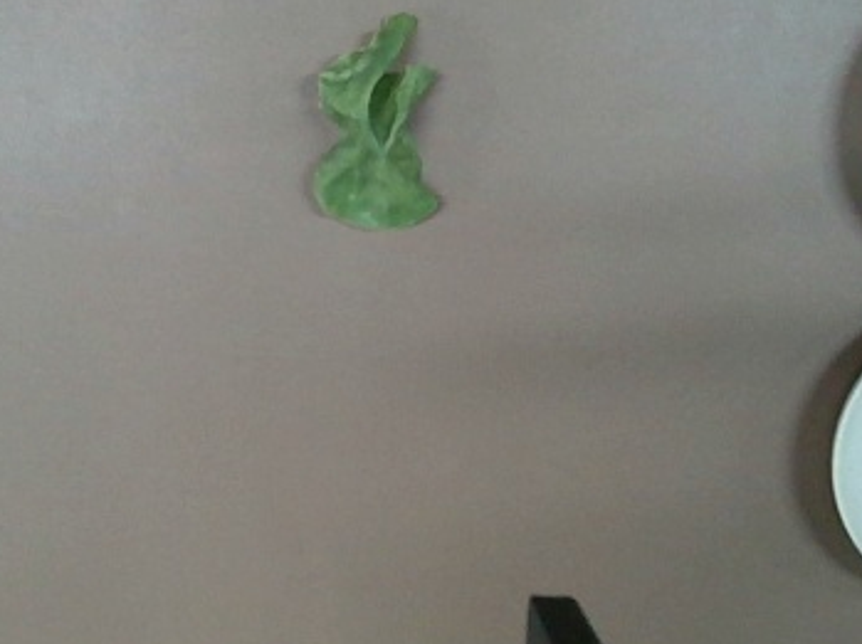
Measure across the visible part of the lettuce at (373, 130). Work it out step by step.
Actual size ≈ 11.4 cm
Opposite edges: (370, 36), (377, 229)
Size in the image = √((377 - 370)² + (229 - 36)²) = 193 px
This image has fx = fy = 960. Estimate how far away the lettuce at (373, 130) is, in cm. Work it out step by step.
Distance from the camera = focal length · actual size / size in the image = 960 · 11.4 / 193 = 56.7 cm
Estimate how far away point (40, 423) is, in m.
0.619
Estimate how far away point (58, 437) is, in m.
0.620
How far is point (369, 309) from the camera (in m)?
0.603
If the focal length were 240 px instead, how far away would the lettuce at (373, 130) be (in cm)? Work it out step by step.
Distance from the camera = focal length · actual size / size in the image = 240 · 11.4 / 193 = 14.2 cm
